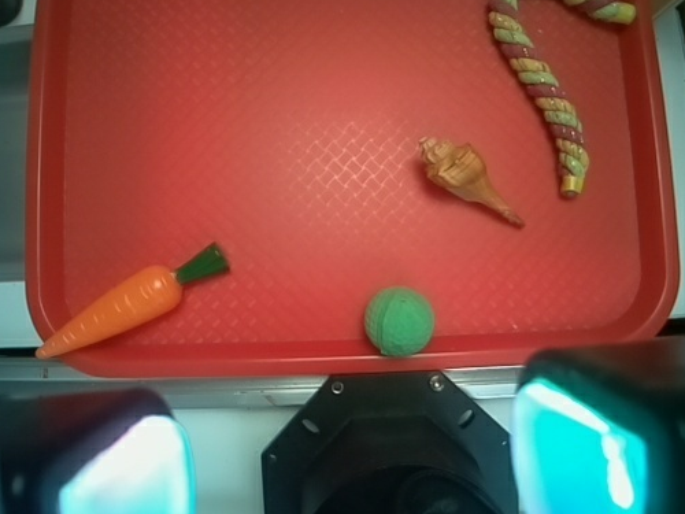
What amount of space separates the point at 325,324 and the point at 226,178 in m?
0.11

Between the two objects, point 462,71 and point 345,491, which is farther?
point 462,71

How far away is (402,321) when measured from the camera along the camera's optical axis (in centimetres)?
23.3

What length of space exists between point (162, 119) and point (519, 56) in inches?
8.84

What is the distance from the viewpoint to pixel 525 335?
0.878ft

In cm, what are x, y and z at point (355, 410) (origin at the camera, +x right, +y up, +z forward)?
(0.7, -8.6, 25.2)

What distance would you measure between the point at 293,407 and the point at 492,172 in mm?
187

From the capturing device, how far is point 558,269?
0.27m

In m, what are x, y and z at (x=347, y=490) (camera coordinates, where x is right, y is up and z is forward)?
(0.002, -0.100, 0.191)

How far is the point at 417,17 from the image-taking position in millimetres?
282

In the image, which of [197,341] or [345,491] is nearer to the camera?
[345,491]

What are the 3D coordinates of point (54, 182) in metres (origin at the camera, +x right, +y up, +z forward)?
(-0.177, 0.045, 0.272)

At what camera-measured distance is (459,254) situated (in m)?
0.27

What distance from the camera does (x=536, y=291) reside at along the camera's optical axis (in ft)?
0.89

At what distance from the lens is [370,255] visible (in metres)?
0.27

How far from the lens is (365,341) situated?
0.875 ft

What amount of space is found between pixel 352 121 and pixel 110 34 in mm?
166

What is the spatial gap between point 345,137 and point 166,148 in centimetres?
11.1

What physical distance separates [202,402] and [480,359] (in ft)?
0.54

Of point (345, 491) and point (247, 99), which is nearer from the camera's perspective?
point (345, 491)

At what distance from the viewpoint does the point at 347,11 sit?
28.2 centimetres
